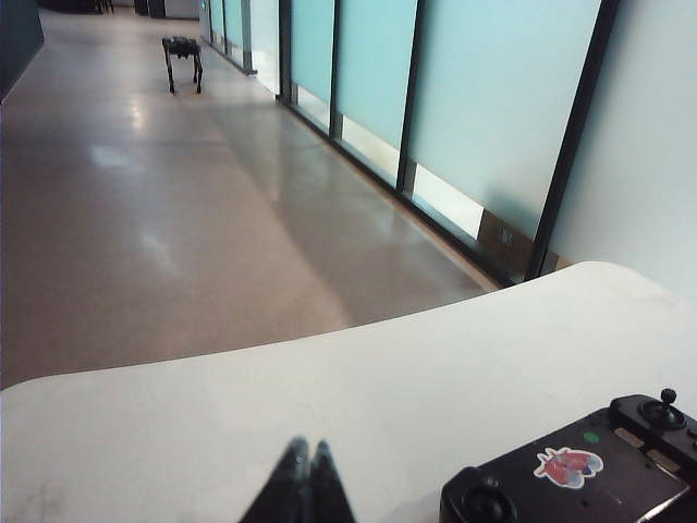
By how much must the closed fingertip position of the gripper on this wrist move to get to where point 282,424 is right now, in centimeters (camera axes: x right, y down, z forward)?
(-4.8, 8.6, 28.6)

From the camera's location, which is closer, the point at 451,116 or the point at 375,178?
the point at 451,116

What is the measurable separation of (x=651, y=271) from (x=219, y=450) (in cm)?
150.0

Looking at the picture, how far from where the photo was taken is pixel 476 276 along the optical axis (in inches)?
85.87

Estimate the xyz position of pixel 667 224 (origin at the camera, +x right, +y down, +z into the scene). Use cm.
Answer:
(88.9, -10.9, 142.8)

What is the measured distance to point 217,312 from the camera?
1821mm

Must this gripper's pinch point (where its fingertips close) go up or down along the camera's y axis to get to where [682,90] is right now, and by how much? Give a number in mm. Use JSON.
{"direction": "up", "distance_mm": 506}

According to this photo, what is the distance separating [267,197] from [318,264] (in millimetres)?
812

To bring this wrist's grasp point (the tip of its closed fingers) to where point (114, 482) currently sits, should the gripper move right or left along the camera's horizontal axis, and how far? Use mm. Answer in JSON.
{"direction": "left", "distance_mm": 151}

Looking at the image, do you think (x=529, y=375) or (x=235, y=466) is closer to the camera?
(x=235, y=466)

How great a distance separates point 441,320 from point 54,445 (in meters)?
0.352

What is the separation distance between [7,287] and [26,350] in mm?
447

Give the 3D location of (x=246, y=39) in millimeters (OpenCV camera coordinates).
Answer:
(-1314, -2643, 5883)

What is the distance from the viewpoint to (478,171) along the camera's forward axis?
2.239 meters

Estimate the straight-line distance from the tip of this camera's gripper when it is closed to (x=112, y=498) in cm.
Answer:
28.9

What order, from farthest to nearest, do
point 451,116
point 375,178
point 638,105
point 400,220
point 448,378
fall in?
point 375,178, point 400,220, point 451,116, point 638,105, point 448,378

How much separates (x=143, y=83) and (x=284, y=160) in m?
2.560

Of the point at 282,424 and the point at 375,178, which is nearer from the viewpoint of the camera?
the point at 282,424

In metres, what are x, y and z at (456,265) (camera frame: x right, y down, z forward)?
(0.454, 0.011, 2.262)

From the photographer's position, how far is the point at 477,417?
40.2 cm

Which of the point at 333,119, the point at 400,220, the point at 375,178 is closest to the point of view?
the point at 400,220

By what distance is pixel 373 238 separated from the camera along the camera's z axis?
8.042 ft

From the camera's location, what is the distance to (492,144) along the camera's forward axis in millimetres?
2133

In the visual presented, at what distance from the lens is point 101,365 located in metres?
1.533

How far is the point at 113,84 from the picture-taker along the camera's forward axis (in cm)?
489.4

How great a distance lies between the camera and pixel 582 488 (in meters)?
0.315

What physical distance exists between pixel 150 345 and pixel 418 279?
1080mm
